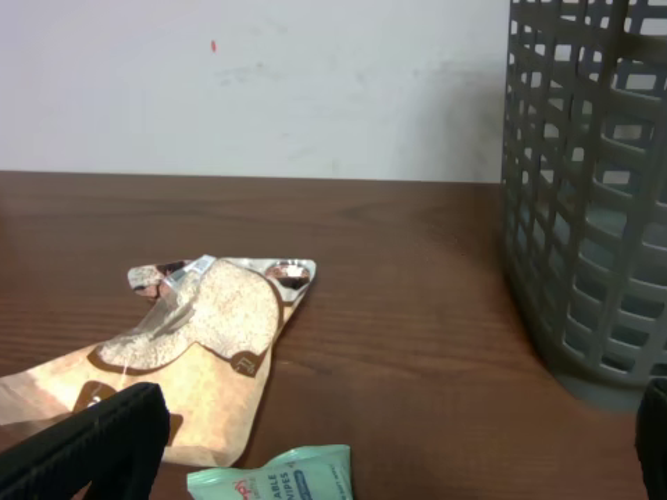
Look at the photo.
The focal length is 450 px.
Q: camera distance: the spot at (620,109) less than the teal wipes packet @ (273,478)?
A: yes
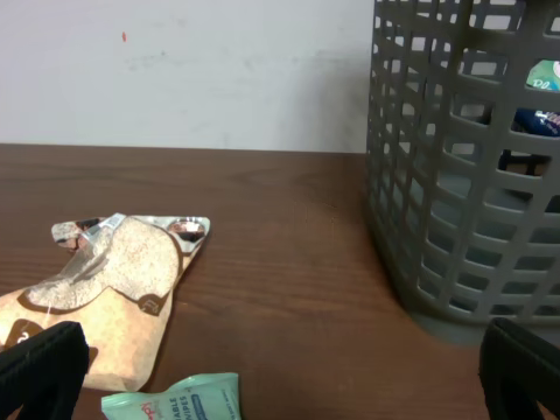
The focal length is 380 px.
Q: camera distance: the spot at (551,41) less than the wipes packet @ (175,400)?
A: yes
